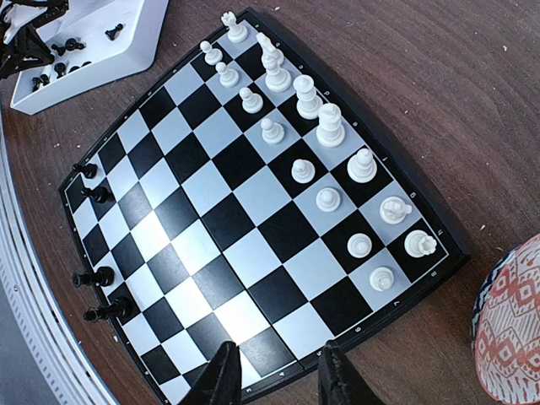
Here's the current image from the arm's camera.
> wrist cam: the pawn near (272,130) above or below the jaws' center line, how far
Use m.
0.054 m up
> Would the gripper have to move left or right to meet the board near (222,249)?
left
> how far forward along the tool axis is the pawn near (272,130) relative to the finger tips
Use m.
about 0.133 m
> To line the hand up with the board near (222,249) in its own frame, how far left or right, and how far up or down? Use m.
0.040 m left, 0.027 m down
